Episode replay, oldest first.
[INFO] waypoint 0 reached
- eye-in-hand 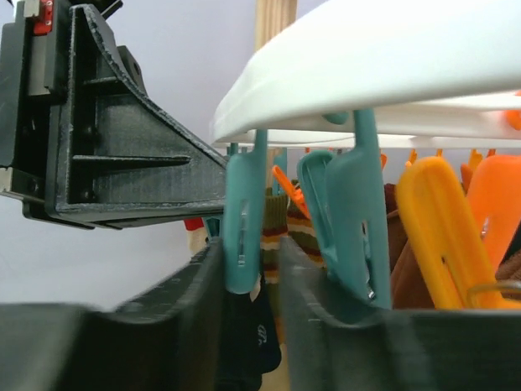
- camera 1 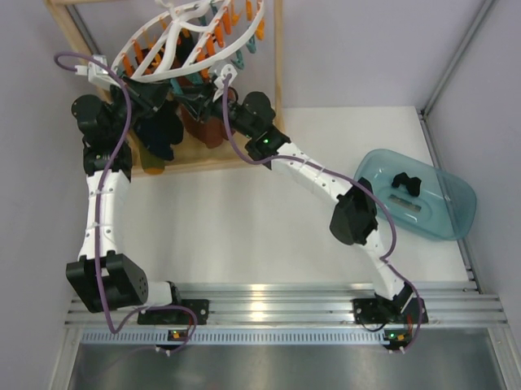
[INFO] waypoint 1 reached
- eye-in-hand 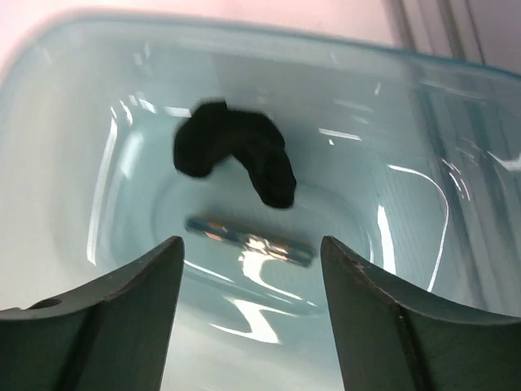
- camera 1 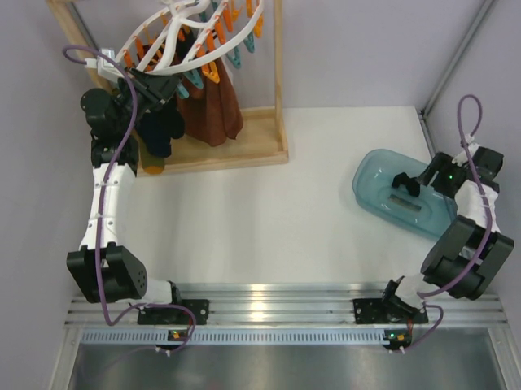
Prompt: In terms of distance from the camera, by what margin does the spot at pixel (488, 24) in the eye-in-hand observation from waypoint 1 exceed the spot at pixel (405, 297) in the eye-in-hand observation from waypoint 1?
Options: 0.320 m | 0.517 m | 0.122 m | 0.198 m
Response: 0.122 m

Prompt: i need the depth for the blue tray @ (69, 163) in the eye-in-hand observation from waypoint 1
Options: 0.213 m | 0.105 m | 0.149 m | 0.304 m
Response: 0.304 m

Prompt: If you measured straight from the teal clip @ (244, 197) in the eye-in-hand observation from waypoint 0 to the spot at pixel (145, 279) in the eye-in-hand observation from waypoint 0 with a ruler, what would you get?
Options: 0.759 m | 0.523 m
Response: 0.523 m

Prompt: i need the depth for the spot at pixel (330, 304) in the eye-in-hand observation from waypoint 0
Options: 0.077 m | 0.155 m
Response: 0.077 m

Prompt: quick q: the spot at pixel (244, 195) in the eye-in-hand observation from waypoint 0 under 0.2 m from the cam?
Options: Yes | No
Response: Yes

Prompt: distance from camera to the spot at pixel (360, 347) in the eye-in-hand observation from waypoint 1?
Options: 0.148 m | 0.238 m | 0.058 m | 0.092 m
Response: 0.092 m

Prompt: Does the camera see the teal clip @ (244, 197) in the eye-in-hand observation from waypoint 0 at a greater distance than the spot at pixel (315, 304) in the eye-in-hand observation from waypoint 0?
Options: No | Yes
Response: Yes

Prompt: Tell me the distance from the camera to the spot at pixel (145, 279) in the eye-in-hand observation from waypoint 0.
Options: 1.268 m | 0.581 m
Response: 0.581 m

